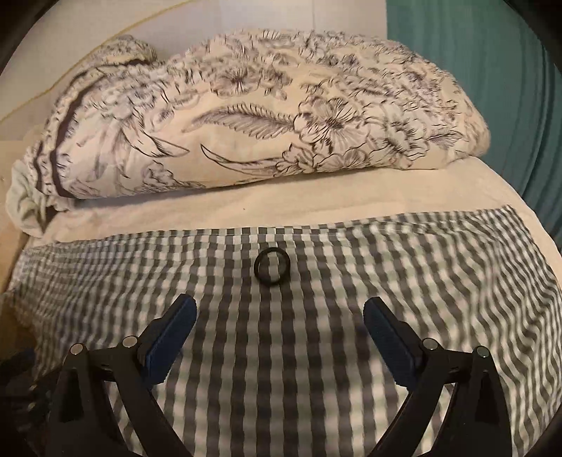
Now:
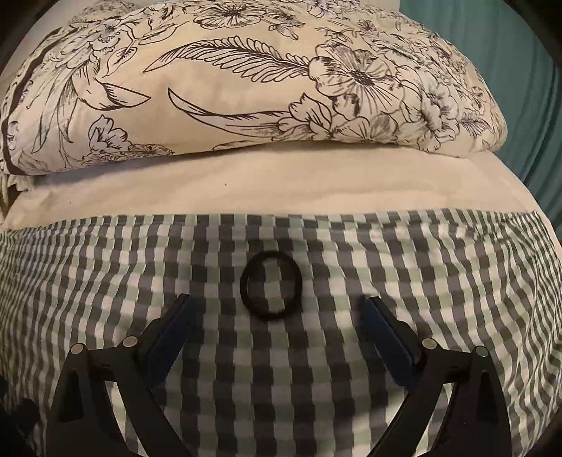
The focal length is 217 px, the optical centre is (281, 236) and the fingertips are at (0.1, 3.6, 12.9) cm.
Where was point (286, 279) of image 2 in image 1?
[281, 264]
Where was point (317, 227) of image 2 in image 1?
[301, 233]
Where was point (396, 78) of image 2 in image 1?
[361, 118]
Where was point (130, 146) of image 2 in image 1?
[175, 182]
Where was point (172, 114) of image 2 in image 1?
[204, 162]
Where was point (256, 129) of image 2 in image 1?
[262, 170]
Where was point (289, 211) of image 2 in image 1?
[285, 224]
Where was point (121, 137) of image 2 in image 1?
[168, 176]
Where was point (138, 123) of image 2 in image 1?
[181, 167]
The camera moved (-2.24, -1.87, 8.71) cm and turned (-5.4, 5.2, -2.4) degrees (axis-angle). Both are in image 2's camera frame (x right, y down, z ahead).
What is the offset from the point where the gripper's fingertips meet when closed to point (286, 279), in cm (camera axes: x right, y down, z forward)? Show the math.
In image 1: (281, 264)
Lens distortion: small
With the camera's turn undone = (281, 264) rotated by (5.4, -5.2, 2.4) degrees = (261, 243)
Shift in y = 243 - 279 = -36 px
Pixels from centre = 243 - 236 = 7 px
Depth = (focal length · move down - pixels from centre · move ahead) / shift = (217 · (-1.87) - 7 · 8.71) / (-36) = (-405.79 - 60.97) / (-36) = -466.76 / (-36) = 13.0 cm
Right of the camera = (x - centre x) · depth / focal length = (286 - 281) · 13.0 / 217 = 0.3 cm
Down from the camera = (y - centre y) · depth / focal length = (279 - 236) · 13.0 / 217 = 2.6 cm
Offset = (right, down, depth) - fingertips = (0.3, 2.6, 13.0) - (0.1, 3.6, 12.9) = (0.2, -1.0, 0.1) cm
Would closing now pinch that exact spot? yes
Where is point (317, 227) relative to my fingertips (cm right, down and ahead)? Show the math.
In image 1: (301, 233)
Lens distortion: small
With the camera's turn undone = (301, 233) rotated by (5.4, -5.2, 2.4) degrees = (282, 213)
Shift in x = 282 - 317 = -35 px
Pixels from centre = 282 - 281 = 1 px
Depth = (focal length · move right - pixels from centre · move ahead) / shift = (217 · (-2.24) - 1 · 8.71) / (-35) = (-486.08 - 8.71) / (-35) = -494.79 / (-35) = 14.1 cm
Right of the camera = (x - centre x) · depth / focal length = (317 - 281) · 14.1 / 217 = 2.3 cm
Down from the camera = (y - centre y) · depth / focal length = (227 - 236) · 14.1 / 217 = -0.6 cm
Offset = (right, down, depth) - fingertips = (2.3, -0.6, 14.1) - (0.1, 3.6, 12.9) = (2.2, -4.2, 1.2) cm
Would closing now pinch that exact spot? no
